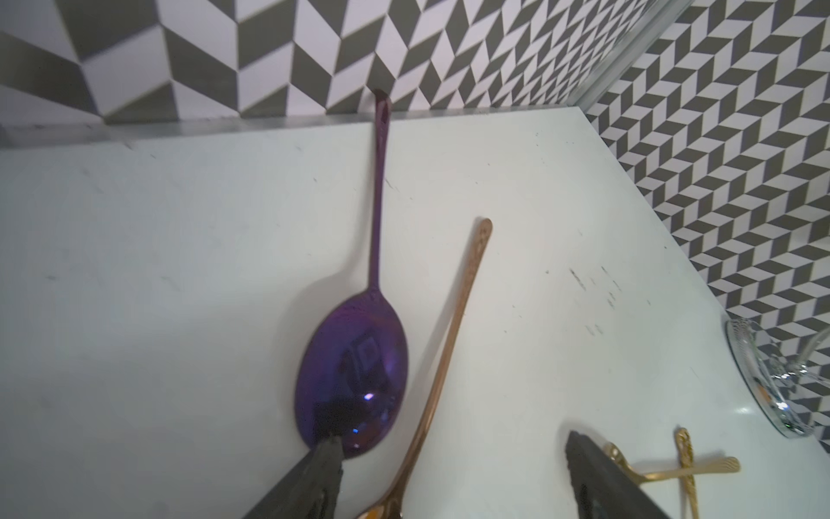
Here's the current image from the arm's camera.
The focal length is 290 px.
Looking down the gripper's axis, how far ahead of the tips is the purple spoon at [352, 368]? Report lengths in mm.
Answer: approximately 23 mm
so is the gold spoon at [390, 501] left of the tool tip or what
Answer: yep
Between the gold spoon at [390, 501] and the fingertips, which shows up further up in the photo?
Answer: the fingertips
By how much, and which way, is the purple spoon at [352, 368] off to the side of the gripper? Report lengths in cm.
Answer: left: 3.4 cm
